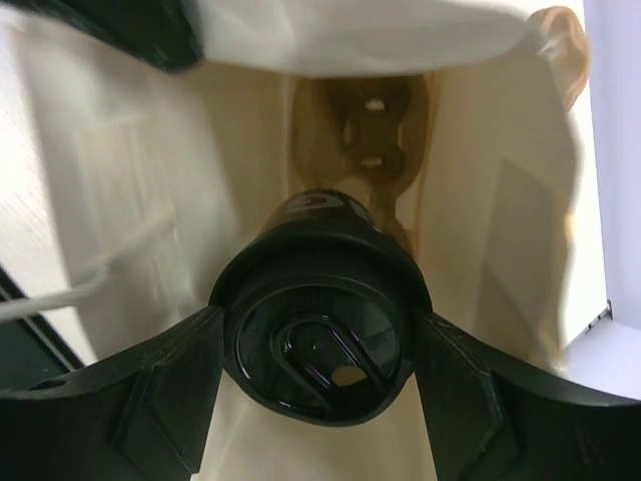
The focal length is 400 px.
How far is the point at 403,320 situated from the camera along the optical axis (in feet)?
0.44

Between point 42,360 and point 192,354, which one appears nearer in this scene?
point 192,354

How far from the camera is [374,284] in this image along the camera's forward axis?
5.14 inches

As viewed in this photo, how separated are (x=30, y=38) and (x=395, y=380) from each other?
31.7cm

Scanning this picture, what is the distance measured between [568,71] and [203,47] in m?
0.49

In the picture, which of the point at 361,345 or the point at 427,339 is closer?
the point at 427,339

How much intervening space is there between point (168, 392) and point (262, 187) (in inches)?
8.05

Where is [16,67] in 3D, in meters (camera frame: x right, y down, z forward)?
(-0.206, -0.117, 0.266)

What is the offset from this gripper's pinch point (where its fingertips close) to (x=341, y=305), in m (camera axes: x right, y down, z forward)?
(0.011, 0.004, -0.013)

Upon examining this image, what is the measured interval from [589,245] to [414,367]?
0.69 m

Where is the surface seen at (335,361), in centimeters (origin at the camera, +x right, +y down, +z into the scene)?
(0.6, 4.5, 14.5)

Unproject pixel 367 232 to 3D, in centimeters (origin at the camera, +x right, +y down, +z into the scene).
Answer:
(1.7, -0.2, 14.1)

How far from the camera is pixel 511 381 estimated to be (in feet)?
0.22

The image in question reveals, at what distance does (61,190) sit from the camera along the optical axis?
0.29 m

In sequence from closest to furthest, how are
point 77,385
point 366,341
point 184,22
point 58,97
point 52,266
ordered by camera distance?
point 77,385
point 184,22
point 366,341
point 58,97
point 52,266

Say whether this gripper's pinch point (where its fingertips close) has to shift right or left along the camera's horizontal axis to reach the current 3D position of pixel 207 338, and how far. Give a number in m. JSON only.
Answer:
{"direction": "left", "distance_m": 0.029}

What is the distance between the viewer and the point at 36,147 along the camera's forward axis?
0.922 ft

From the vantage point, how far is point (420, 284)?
5.48 inches

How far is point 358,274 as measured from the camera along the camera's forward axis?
0.13 m

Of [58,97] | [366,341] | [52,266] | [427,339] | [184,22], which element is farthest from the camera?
[52,266]

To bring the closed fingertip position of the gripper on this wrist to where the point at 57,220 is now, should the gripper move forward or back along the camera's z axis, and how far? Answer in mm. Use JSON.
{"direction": "forward", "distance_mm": 148}

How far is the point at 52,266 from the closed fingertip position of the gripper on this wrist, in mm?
255

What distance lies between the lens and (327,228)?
138 millimetres

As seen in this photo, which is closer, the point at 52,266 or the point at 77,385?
the point at 77,385

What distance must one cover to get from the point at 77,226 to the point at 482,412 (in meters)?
0.32

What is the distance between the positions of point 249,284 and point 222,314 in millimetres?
13

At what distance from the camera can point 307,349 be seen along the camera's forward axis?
0.14 m
